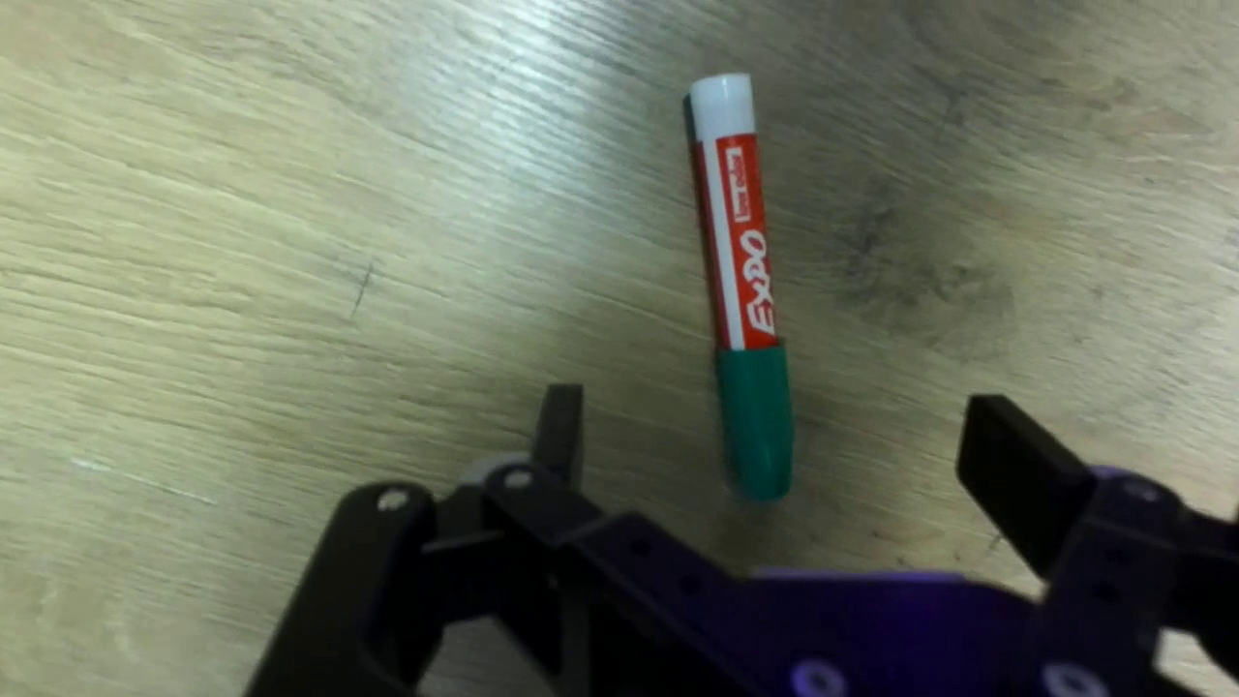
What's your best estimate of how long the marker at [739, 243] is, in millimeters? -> 133
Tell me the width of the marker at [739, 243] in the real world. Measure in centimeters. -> 1.9
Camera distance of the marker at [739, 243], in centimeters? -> 21.2
